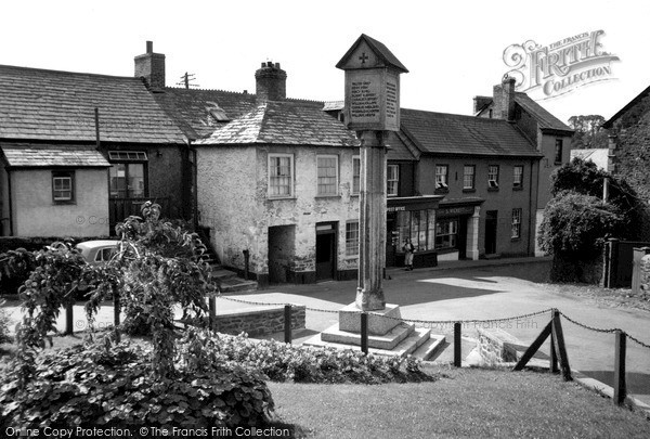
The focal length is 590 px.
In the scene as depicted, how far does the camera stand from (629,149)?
27594mm

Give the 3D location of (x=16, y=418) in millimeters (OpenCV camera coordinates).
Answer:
(-3366, 2177, 6410)

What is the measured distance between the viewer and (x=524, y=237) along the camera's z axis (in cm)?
3884

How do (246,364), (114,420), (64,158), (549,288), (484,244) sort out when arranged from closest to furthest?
(114,420) < (246,364) < (64,158) < (549,288) < (484,244)

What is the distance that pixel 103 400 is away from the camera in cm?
661

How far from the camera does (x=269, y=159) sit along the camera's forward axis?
22.6m

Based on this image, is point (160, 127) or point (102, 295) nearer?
point (102, 295)

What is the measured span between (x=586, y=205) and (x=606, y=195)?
155 centimetres

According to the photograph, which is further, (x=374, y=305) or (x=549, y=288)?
(x=549, y=288)

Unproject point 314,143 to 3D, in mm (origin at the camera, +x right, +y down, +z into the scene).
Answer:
(-415, -3059, 23672)

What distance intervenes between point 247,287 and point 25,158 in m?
8.82

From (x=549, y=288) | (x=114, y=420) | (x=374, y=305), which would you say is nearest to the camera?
(x=114, y=420)

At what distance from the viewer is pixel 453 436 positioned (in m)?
7.11

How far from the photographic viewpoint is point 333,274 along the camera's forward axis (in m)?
25.3

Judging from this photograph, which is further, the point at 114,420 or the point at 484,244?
the point at 484,244

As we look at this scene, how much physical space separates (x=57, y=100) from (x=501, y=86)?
29824 mm

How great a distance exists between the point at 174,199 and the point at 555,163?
2717 cm

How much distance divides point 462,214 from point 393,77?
22.1 meters

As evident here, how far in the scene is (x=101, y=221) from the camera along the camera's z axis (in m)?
21.2

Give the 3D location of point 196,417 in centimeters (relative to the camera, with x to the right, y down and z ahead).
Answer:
(-142, 220, 651)

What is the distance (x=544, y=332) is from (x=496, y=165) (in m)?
27.2

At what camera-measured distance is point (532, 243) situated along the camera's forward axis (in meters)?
39.2

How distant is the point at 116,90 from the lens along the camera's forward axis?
26.2 m
